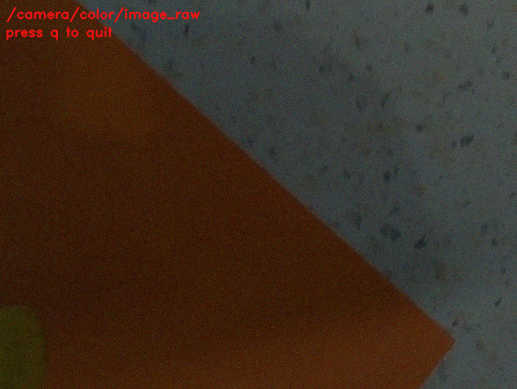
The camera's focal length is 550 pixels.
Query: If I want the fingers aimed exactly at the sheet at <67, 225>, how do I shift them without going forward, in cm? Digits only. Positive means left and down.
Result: [5.2, -0.5]
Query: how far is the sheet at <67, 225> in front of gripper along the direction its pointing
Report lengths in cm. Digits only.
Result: 2.5
